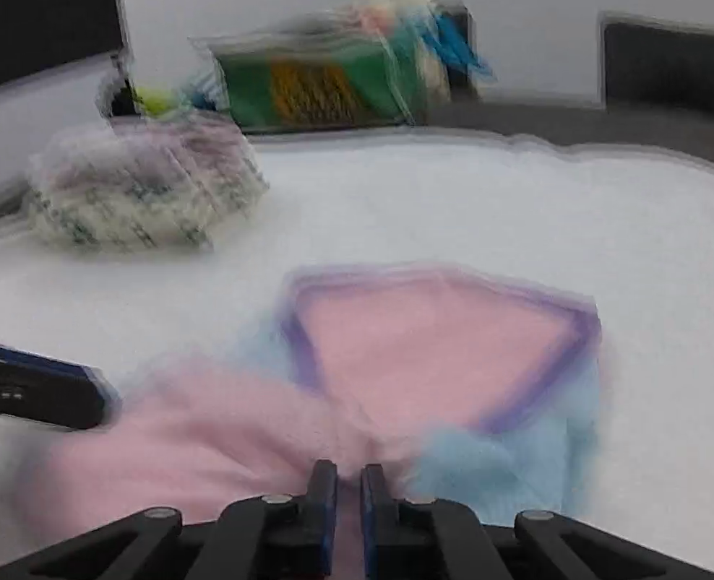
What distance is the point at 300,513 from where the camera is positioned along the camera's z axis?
4.00 inches

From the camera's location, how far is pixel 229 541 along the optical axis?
0.080 meters

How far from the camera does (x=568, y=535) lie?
78 millimetres

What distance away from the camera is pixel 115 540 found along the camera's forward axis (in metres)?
0.075

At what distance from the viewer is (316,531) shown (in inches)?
3.70

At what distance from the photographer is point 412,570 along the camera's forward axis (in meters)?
0.086
